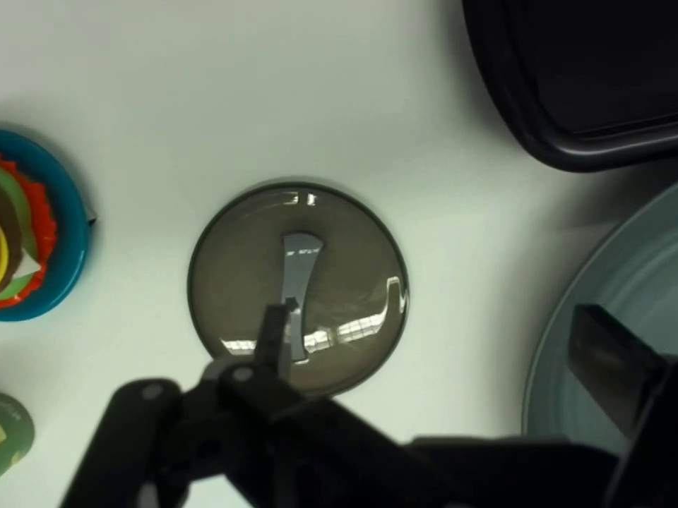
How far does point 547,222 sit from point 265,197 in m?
0.137

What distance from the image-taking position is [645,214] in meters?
0.218

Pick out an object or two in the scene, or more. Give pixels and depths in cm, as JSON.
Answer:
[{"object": "blue plate", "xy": [69, 233], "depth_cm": 25.5}]

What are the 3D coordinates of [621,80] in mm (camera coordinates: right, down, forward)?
(125, -77, 233)

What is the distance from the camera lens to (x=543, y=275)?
256mm

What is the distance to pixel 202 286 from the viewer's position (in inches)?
10.45

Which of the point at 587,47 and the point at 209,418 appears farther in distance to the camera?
the point at 587,47

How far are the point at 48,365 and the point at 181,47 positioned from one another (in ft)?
0.608

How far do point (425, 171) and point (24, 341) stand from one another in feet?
0.767

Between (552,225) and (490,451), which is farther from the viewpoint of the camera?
(552,225)

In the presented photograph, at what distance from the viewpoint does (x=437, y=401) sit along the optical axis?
27.0cm

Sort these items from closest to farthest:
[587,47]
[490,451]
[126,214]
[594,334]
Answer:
[490,451]
[594,334]
[587,47]
[126,214]

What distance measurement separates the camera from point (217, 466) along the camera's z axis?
0.115 metres

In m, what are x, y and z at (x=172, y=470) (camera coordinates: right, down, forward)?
(-0.036, 0.047, 0.112)

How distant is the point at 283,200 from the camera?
254 mm

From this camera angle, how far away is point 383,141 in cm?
24.9

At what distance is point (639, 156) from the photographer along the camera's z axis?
0.211 metres

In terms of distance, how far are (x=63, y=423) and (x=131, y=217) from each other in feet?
0.416
